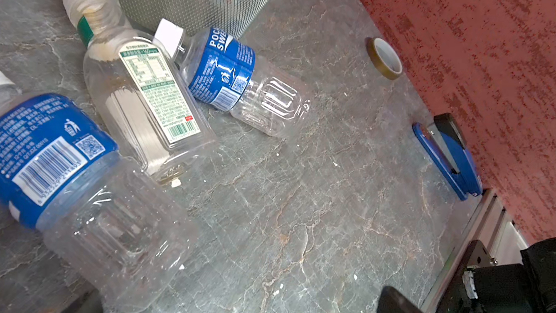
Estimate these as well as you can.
### Would shifting the white label at pixel x=141, y=55 to the left, in the camera's view, reduce its clearance from the blue stapler at pixel x=448, y=152?
(A) no
(B) yes
(A)

### If the robot kept only the left half of the image, would the white label at pixel x=141, y=55 still be visible?
(A) no
(B) yes
(B)

### If the blue stapler at pixel x=448, y=152 and the white label at pixel x=141, y=55 were each laid flat in a case, which would need the longer case, the blue stapler at pixel x=448, y=152 or the white label at pixel x=141, y=55?
(A) the white label
(B) the blue stapler
(B)

### Is it wrong to say the tape roll at pixel x=385, y=58 isn't to the right of the blue-labelled bottle at pixel x=41, y=155?
(A) no
(B) yes
(B)

### Counting pixel columns from the left edge, does the tape roll at pixel x=385, y=58 come after the middle column?
(A) yes
(B) no
(A)

### Suppose two grippers wait at opposite side edges of the image. Which one, right or left, has the longer reach to the blue stapler at pixel x=448, y=152?
(A) right
(B) left
(B)

